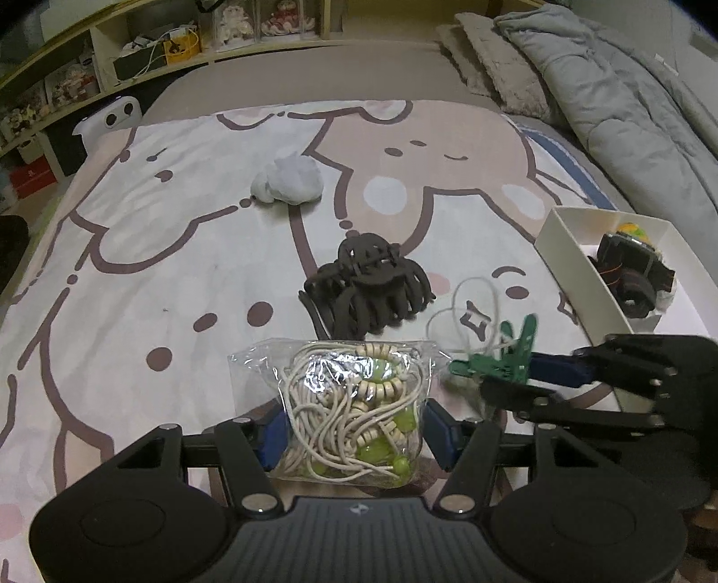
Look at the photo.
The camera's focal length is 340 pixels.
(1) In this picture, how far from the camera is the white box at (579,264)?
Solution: 24.5 centimetres
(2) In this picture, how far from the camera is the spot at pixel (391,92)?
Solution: 53.2 centimetres
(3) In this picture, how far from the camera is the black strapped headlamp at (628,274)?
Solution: 24.4 centimetres
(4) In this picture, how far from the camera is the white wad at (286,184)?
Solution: 27.0 centimetres
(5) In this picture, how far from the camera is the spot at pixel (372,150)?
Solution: 37.0 centimetres
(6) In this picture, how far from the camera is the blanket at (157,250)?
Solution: 26.0 centimetres
